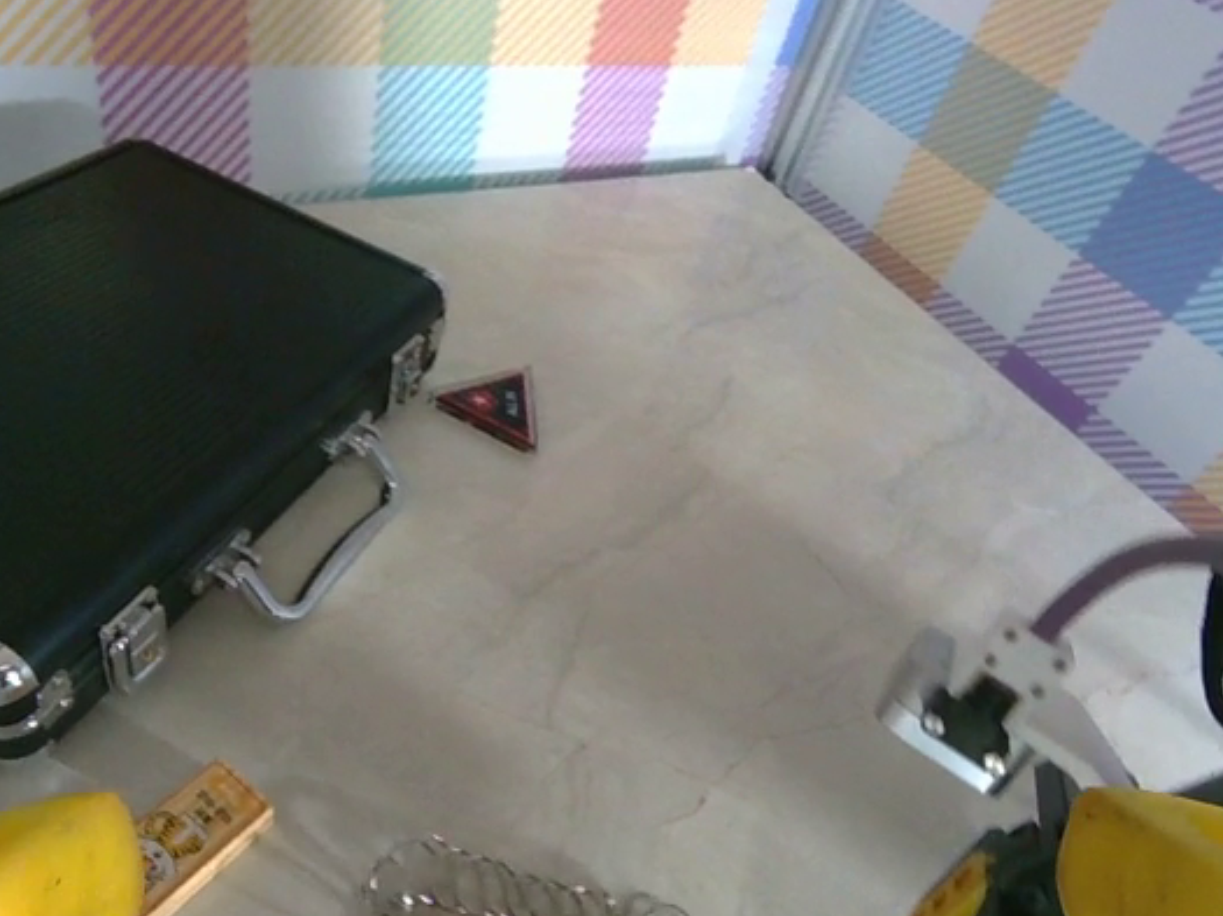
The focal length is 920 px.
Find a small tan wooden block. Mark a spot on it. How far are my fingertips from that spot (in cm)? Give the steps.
Where the fingertips would meet: at (598, 843), depth ~ 9.3 cm
Small tan wooden block: at (196, 830), depth ~ 30.9 cm
Forward = object depth - fingertip depth = 30.9 - 9.3 = 21.6 cm
Right of the fingertips ~ -13.5 cm
Down from the fingertips ~ 7.8 cm
Total distance = sqrt(forward**2 + right**2 + down**2) = sqrt(21.6**2 + (-13.5)**2 + 7.8**2) = 26.6 cm
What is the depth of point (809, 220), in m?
0.811
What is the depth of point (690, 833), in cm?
37.2
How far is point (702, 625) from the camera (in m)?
0.450
